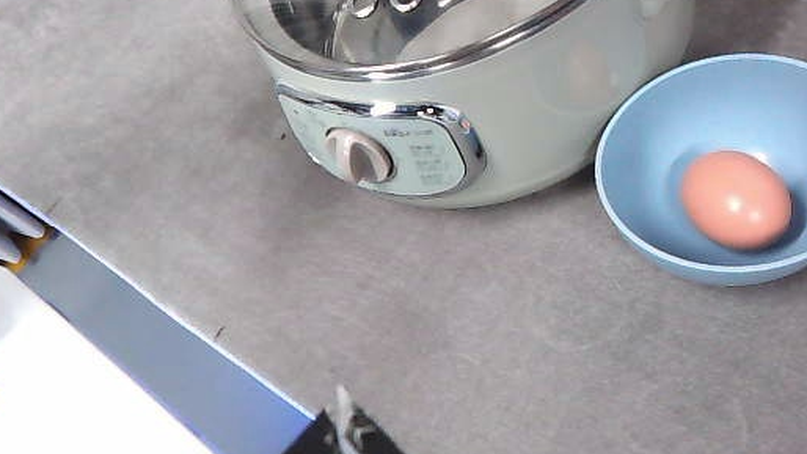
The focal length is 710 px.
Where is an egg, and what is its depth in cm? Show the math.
Position in the image: (733, 198)
Edges: (736, 151), (736, 248)
Apparent span = 248 − 151 = 97 px
Physical span ≈ 4.9 cm
Depth = focal length × physical span / apparent span = 710 × 4.9 / 97 = 35.9 cm
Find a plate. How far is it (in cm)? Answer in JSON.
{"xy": [647, 181], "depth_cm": 37.8}
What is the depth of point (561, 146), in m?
0.369
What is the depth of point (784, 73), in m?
0.343
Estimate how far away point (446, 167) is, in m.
0.364
